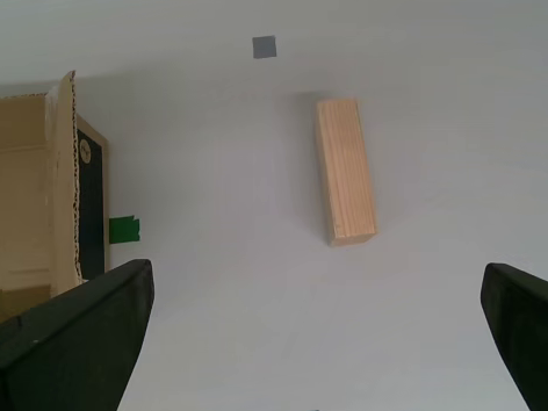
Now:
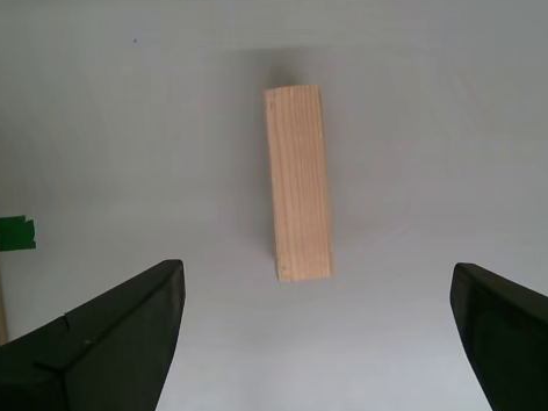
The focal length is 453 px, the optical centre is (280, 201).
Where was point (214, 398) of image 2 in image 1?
[281, 371]
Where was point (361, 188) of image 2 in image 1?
[393, 187]
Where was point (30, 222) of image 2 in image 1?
[137, 220]
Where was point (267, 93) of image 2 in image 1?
[318, 104]
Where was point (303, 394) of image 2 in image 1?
[359, 366]
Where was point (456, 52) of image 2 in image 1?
[454, 87]
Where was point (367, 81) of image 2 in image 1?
[389, 110]
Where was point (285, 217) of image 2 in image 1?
[336, 189]
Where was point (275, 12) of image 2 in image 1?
[319, 67]
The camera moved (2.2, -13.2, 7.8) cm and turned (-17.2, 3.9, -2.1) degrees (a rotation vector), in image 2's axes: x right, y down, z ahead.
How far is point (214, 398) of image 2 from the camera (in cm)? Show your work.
Same point in image 1: (281, 371)
Lens distortion: small
Corrected for the turn = (281, 371) rotated by (17.2, -3.9, 2.1) degrees = (247, 227)
Disparity in y = 227 − 398 = -171 px
Pixels from centre = 227 − 201 = 26 px
Depth = (focal length × move down − pixels from centre × move ahead) / disparity = (453 × (-13.2) − 26 × 7.8) / (-171) = (-5979.6 − 202.8) / (-171) = -6182.4 / (-171) = 36.2 cm
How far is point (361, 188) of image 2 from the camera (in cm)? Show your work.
Same point in image 1: (393, 187)
Lens distortion: small
Corrected for the turn = (393, 187) rotated by (17.2, -3.9, 2.1) degrees = (369, 50)
Disparity in y = 50 − 188 = -138 px
Pixels from centre = 50 − 201 = -151 px
Depth = (focal length × move down − pixels from centre × move ahead) / disparity = (453 × (-13.2) − (-151) × 7.8) / (-138) = (-5979.6 − (-1177.8)) / (-138) = -4801.8 / (-138) = 34.8 cm
